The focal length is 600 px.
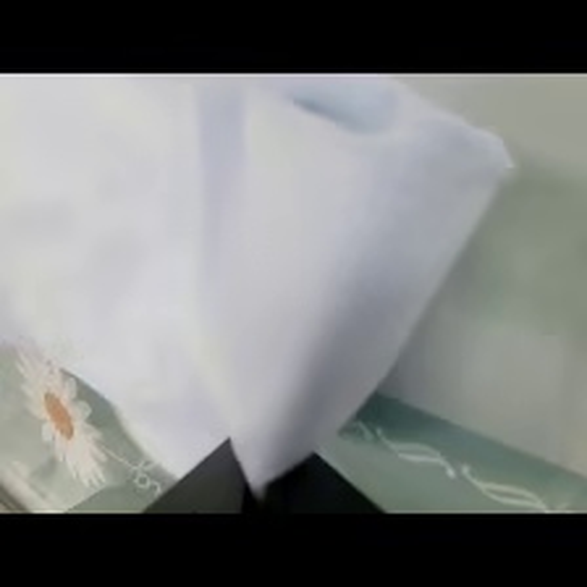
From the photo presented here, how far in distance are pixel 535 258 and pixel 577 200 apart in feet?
0.058

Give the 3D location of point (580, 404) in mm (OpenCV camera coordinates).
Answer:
(88, 21, 163)

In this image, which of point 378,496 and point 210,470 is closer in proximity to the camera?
point 210,470

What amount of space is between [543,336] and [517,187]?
0.041m

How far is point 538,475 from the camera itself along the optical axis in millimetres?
183

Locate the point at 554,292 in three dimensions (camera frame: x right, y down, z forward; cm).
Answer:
(7.7, -0.9, 15.4)

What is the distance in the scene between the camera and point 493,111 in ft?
0.477

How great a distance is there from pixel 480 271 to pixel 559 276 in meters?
0.021

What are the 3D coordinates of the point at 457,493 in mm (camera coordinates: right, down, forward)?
(71, 59, 211)

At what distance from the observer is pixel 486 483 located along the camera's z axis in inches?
7.85

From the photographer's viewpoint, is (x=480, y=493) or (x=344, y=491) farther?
(x=480, y=493)

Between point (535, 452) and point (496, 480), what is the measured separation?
21 millimetres

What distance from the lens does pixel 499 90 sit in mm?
143

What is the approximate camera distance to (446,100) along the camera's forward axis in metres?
0.151

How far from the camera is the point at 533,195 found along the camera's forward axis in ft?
0.484

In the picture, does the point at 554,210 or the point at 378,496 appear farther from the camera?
the point at 378,496

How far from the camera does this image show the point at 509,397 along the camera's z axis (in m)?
0.178

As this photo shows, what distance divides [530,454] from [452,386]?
0.030 meters

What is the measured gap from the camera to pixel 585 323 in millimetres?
152

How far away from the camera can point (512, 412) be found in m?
0.180
